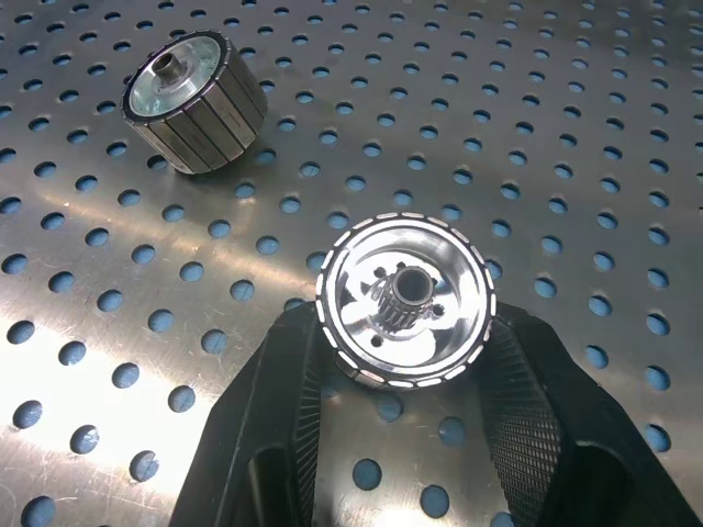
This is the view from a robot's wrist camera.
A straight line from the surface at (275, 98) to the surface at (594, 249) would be 117 millimeters long.
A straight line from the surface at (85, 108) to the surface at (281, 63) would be 73 millimeters long.
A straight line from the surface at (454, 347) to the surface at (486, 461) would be 27 millimeters long.
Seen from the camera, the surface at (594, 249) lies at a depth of 129 millimeters.
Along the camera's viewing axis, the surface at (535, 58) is 175 millimeters out.
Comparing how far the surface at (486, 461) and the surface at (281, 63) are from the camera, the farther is the surface at (281, 63).
